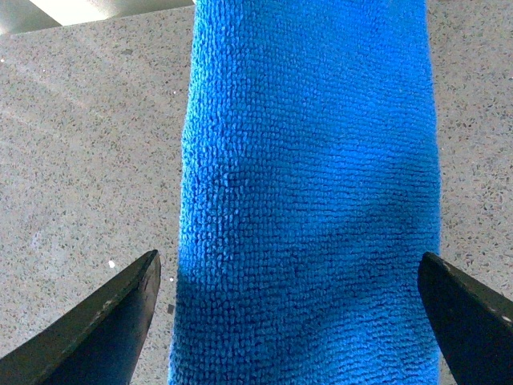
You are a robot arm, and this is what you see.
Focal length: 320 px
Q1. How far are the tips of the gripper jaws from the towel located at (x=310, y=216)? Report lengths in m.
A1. 0.018 meters

